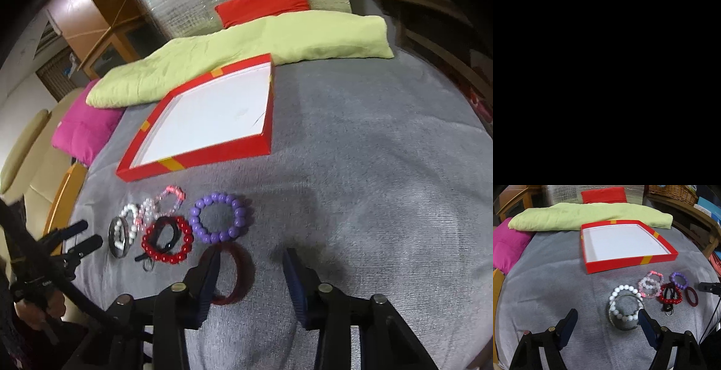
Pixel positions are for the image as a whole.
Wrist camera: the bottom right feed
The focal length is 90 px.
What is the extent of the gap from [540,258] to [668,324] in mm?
381

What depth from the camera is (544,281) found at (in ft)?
0.628

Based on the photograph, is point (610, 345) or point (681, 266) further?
point (681, 266)

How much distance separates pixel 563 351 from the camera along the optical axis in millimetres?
105

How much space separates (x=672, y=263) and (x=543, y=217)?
0.509 m

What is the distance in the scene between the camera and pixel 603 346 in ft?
0.379

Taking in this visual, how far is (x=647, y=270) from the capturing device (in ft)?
0.680

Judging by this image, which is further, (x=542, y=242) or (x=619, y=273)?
(x=542, y=242)

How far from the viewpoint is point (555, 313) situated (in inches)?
5.66

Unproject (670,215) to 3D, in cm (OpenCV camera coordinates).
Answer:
(37.8, -38.2, 37.7)

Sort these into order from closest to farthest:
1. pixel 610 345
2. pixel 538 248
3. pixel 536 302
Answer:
1. pixel 610 345
2. pixel 536 302
3. pixel 538 248

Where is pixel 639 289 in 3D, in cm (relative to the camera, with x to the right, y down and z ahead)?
(6.3, 2.2, 17.3)

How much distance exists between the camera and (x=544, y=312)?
143 mm

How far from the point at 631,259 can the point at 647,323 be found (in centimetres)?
14.2

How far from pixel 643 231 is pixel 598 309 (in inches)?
14.46

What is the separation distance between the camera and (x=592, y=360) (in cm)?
10.1

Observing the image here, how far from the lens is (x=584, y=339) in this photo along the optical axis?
0.121 m
